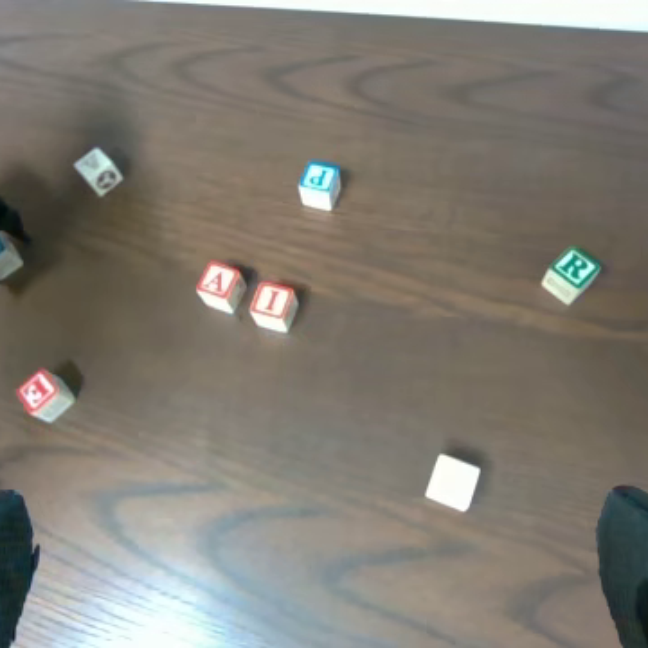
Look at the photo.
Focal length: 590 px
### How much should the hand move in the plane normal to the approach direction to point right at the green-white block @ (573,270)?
Shift 21.2 cm to the right and 8.7 cm down.

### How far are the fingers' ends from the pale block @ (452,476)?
Looks like 35.0 cm.

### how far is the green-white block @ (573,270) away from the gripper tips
It's 43.8 cm.

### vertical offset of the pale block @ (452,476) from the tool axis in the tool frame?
In the tool frame, the vertical correction needed to align with the pale block @ (452,476) is 20.4 cm down.

